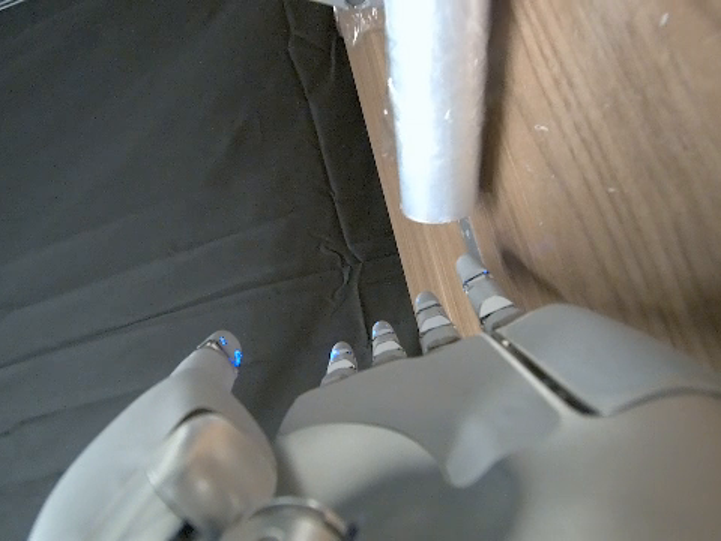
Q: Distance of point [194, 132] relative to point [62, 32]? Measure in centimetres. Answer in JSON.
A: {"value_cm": 40.3}
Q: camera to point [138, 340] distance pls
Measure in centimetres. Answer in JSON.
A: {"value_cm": 49.7}
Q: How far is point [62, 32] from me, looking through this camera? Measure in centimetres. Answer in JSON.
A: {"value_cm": 66.0}
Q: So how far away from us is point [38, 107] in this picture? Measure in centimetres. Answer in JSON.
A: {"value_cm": 61.4}
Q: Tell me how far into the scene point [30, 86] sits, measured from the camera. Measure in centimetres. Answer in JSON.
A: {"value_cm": 62.9}
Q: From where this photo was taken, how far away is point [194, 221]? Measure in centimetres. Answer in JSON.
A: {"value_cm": 54.4}
